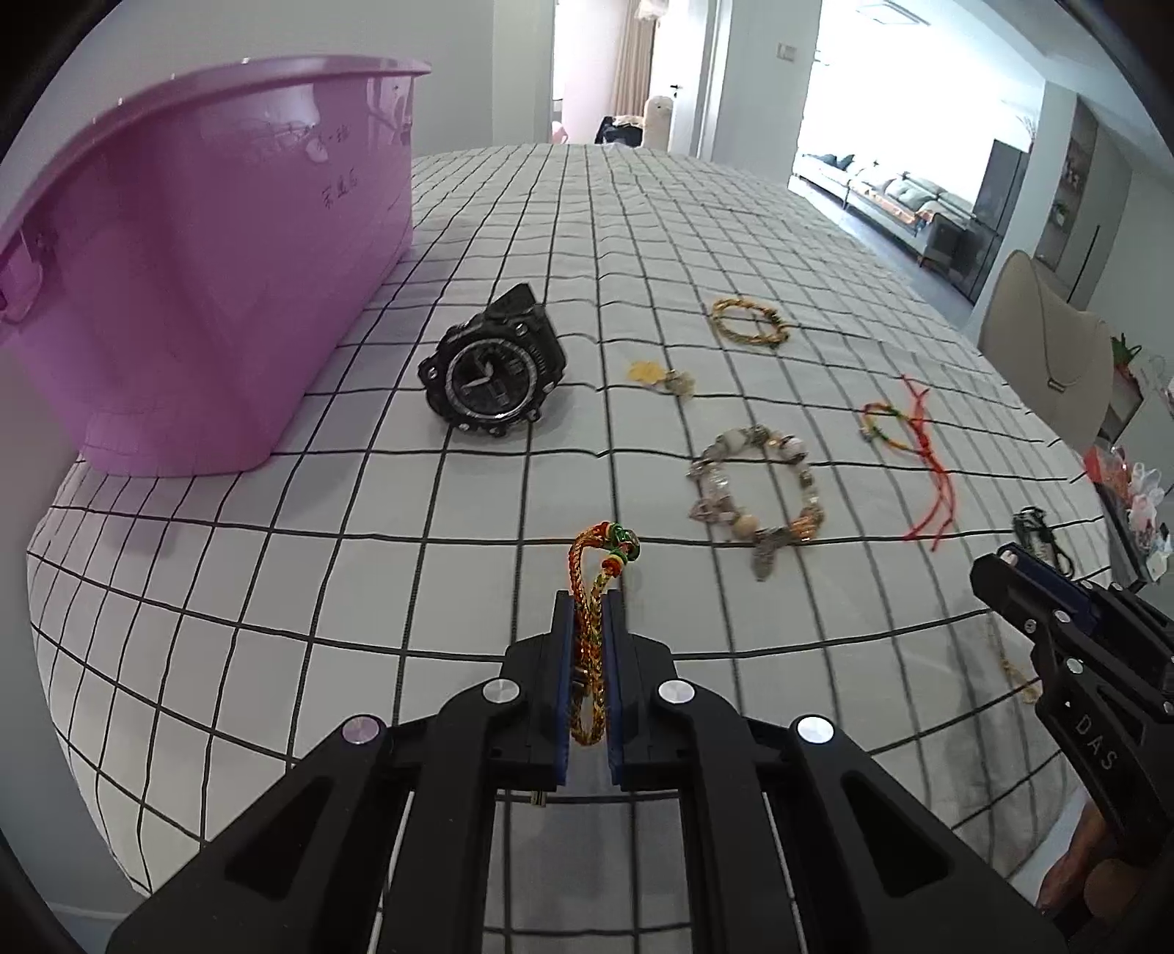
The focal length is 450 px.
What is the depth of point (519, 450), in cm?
19.7
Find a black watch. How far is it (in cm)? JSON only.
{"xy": [489, 375], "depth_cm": 18.2}
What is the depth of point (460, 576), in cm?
15.7
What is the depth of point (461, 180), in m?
0.546
